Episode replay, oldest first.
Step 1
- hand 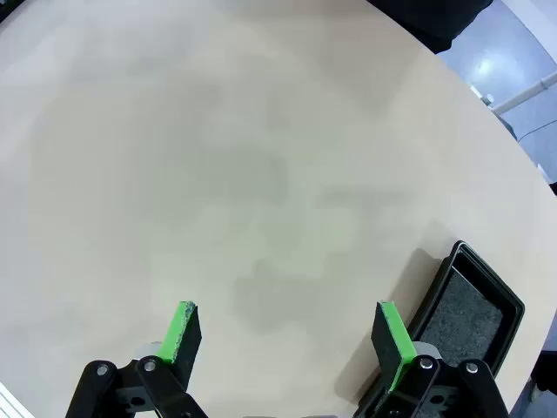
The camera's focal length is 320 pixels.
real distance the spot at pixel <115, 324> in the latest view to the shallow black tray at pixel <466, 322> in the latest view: 32 cm
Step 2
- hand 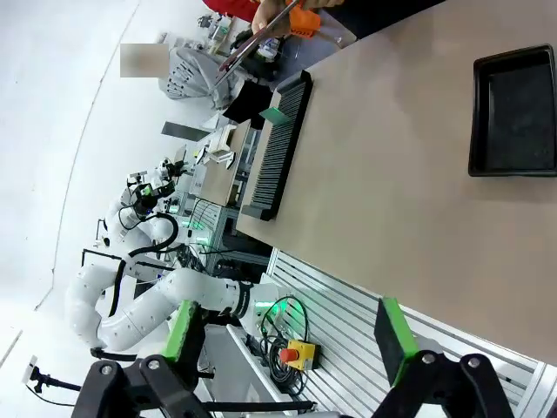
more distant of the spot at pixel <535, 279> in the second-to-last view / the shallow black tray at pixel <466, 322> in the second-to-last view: the spot at pixel <535, 279> in the second-to-last view
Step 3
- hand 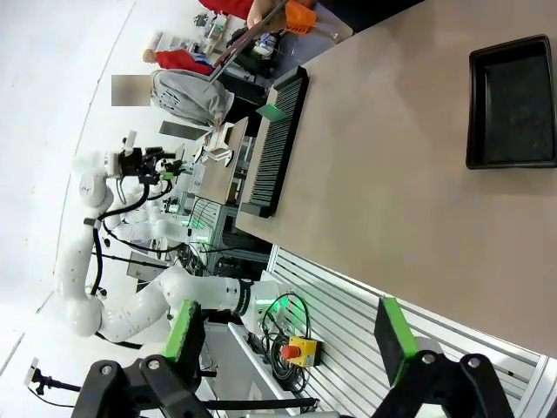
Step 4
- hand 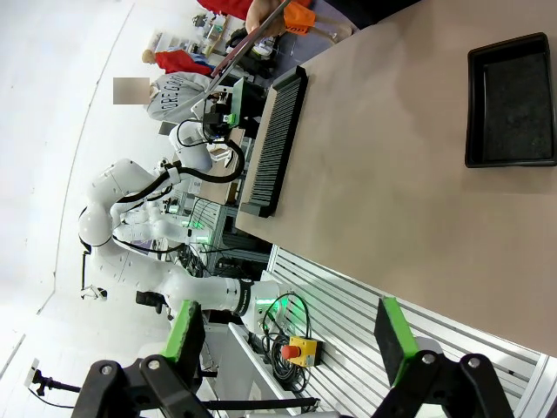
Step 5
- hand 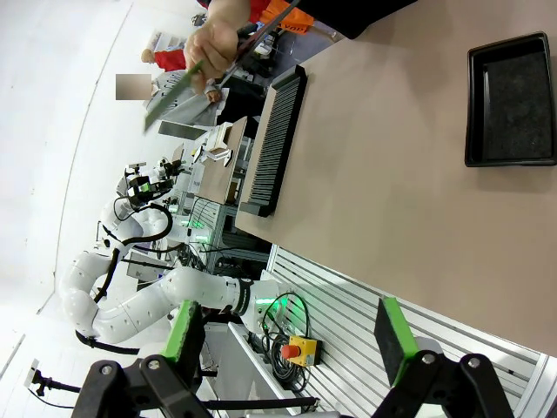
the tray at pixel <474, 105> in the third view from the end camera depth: 36 cm
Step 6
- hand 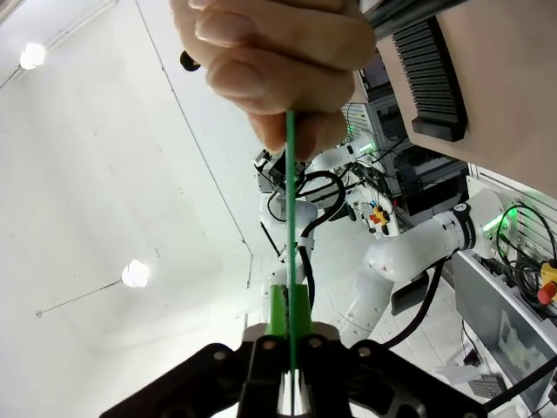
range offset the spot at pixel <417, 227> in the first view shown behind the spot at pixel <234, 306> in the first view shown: 4 cm
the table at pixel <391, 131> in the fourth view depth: 54 cm
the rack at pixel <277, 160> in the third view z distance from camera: 92 cm
